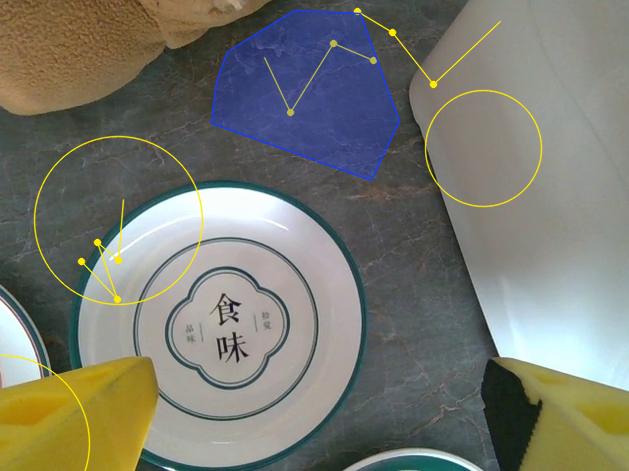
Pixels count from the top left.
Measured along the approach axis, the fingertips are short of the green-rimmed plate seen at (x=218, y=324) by 0.130 m.
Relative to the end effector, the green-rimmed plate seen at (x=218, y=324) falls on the left.
